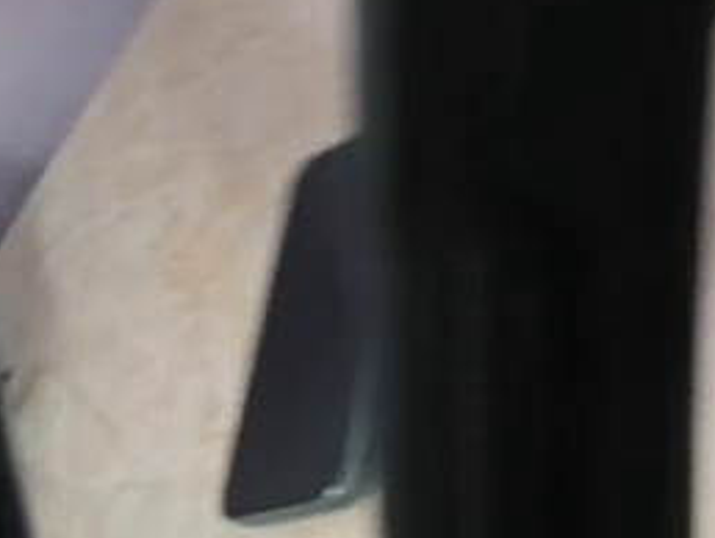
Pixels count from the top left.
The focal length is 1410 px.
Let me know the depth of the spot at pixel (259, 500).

47.4 centimetres.

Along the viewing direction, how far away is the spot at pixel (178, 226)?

63.3 centimetres.

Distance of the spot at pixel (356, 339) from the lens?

46.8 centimetres.

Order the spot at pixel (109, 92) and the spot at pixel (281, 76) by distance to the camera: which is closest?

The spot at pixel (281, 76).

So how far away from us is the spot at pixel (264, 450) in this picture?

48.4 centimetres.

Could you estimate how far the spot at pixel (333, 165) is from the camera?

52.9 centimetres.

